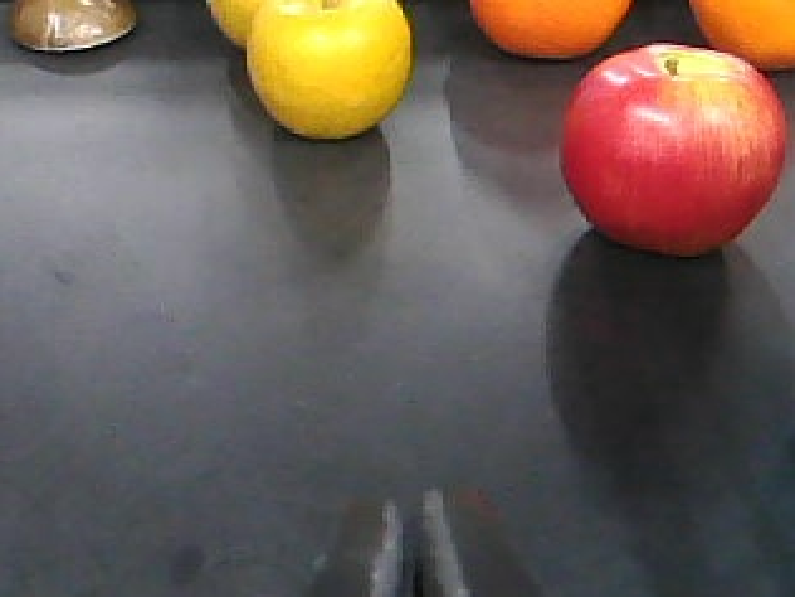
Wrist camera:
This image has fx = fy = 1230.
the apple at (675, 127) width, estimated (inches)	3.7
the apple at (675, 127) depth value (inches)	20.0
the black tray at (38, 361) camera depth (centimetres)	48.2
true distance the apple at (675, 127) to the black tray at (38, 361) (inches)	10.7
